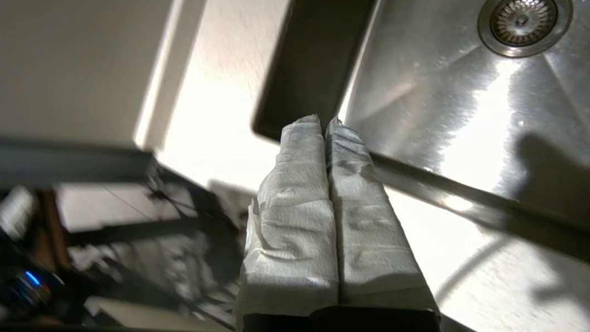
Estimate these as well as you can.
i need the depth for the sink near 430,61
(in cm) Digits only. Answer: 58.5
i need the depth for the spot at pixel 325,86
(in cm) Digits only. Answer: 58.9
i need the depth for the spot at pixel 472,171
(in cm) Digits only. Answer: 55.5
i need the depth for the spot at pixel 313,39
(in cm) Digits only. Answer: 52.7
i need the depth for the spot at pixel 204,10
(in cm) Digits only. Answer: 51.7
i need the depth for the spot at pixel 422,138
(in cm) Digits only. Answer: 59.1
